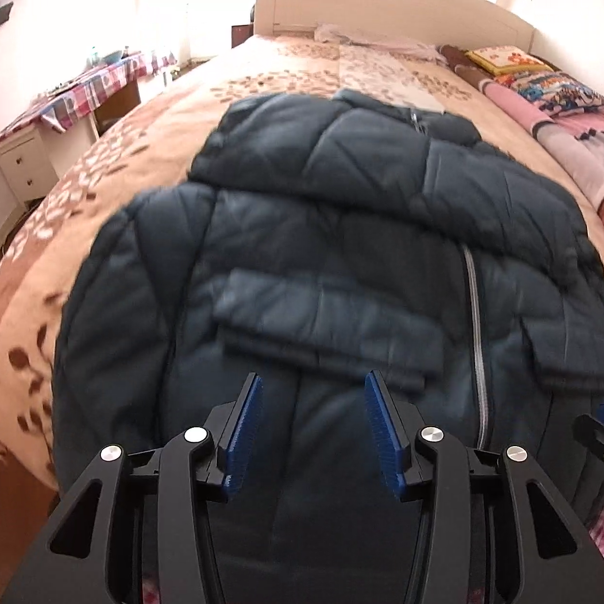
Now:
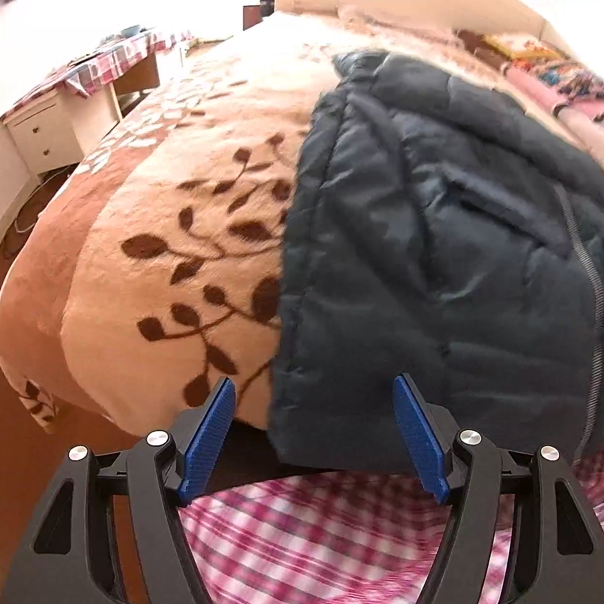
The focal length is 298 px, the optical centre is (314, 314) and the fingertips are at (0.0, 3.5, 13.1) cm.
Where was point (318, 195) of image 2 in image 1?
[58, 365]
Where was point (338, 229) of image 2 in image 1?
[72, 393]
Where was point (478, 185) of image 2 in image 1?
[269, 306]
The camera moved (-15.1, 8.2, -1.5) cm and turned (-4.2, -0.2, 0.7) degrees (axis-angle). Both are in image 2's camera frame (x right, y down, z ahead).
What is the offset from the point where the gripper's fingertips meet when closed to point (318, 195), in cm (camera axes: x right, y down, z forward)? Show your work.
In image 1: (58, 365)
Lens distortion: too large to triangulate
Estimated depth ≈ 14.7 cm
Right of the camera ≈ 0.2 cm
Down from the camera ≈ -6.2 cm
From the fingertips = (right, down, depth) - fingertips = (0.2, -6.2, 14.7) - (0.0, 3.5, 13.1) = (0.2, -9.7, 1.6) cm
Between the fingers? no
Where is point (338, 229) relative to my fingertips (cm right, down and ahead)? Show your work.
In image 1: (72, 393)
Lens distortion: too large to triangulate
Estimated depth ≈ 14.4 cm
Right of the camera ≈ 1.2 cm
Down from the camera ≈ -4.3 cm
From the fingertips = (right, down, depth) - fingertips = (1.2, -4.3, 14.4) - (0.0, 3.5, 13.1) = (1.2, -7.8, 1.3) cm
Between the fingers? no
